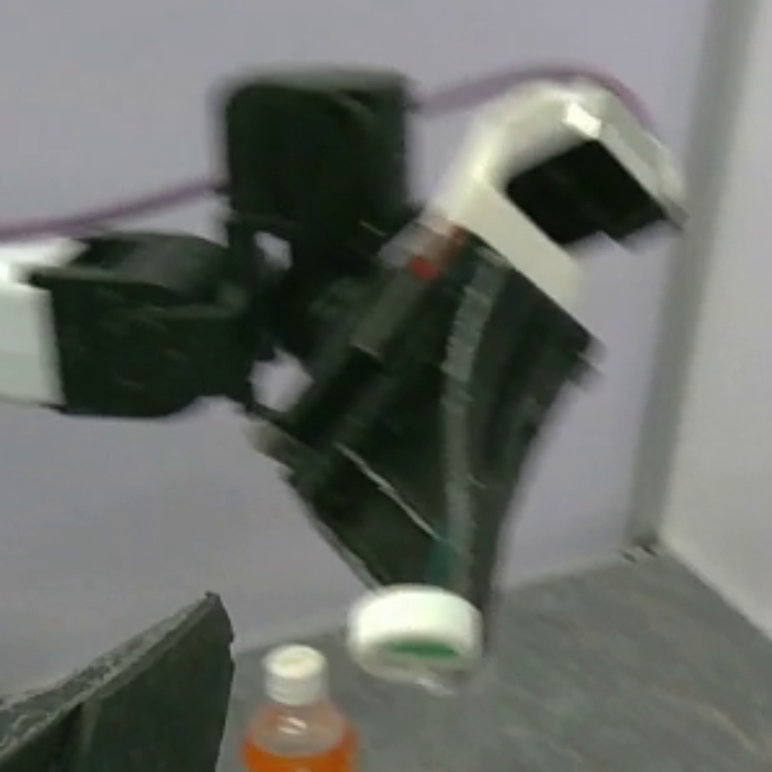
how long is the thing, the white cap near (408, 630)
Roughly is fine.
3 cm

how wide would u say the white cap near (408, 630) is
Roughly is fine.
2 cm

Which is farther from the spot the photo was taken from, the bottle near (296, 744) or the white cap near (408, 630)?
The bottle

